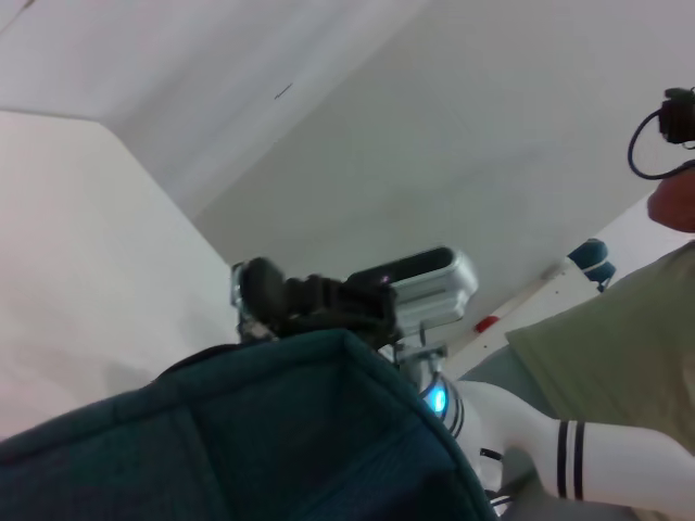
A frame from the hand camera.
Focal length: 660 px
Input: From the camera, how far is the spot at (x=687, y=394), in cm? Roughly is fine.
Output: 78 cm
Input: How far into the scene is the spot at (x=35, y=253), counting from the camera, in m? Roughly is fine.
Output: 0.52 m
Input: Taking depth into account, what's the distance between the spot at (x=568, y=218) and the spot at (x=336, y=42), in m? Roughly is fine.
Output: 0.75 m
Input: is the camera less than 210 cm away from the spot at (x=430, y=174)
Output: Yes
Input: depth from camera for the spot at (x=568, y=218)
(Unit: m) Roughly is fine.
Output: 1.61 m
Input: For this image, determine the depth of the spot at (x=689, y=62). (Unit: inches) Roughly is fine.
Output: 59 in
